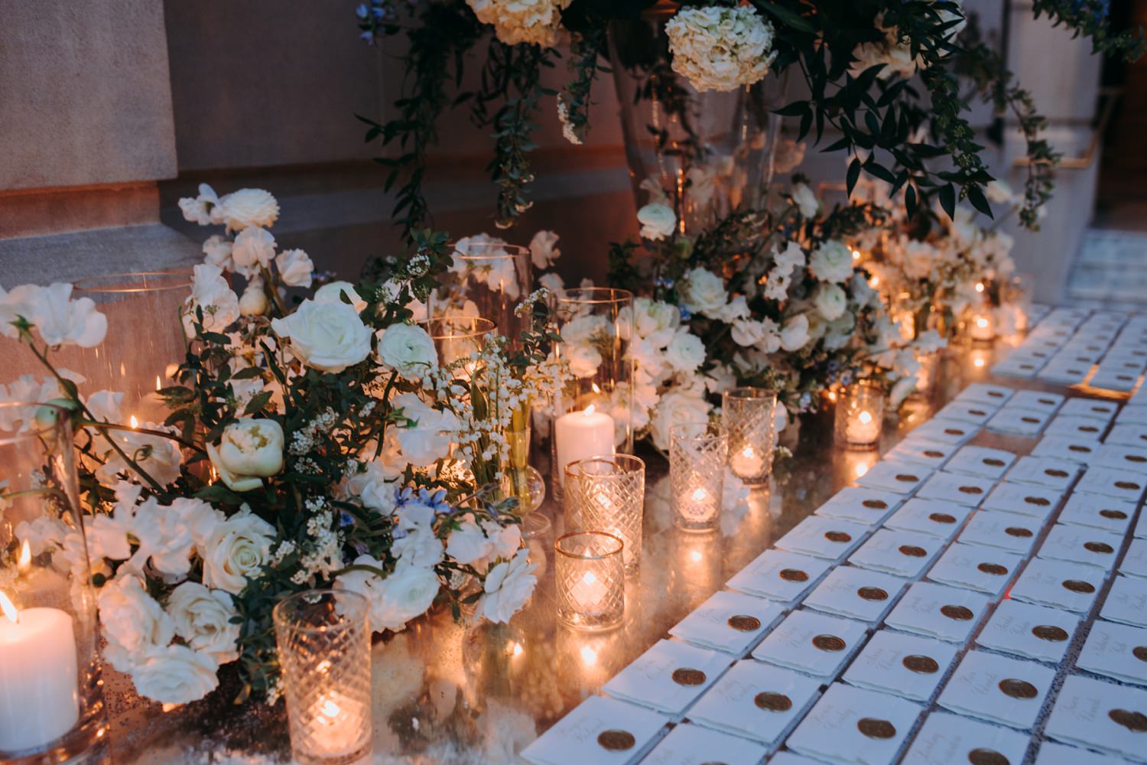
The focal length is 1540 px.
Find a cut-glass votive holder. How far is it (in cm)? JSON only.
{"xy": [608, 500], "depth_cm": 157.2}
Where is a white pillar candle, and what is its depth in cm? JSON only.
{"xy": [582, 437], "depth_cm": 171.8}
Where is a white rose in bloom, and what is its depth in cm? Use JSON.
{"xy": [326, 335], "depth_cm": 137.1}
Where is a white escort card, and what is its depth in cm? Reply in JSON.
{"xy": [756, 701], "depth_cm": 135.3}
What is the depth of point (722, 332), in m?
2.000
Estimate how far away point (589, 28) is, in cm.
185.0
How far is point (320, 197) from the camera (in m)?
2.066
